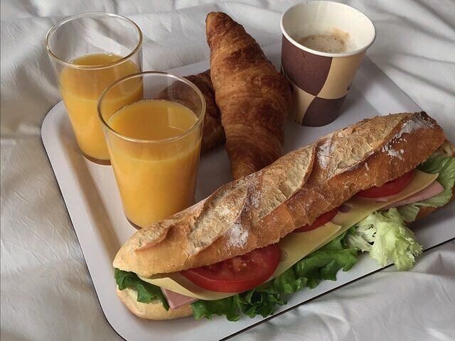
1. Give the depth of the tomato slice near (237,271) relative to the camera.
The camera is 53.8 centimetres from the tomato slice near (237,271).
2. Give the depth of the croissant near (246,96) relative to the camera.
The camera is 65.3 centimetres from the croissant near (246,96).
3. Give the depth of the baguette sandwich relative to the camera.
The camera is 55.4 centimetres from the baguette sandwich.
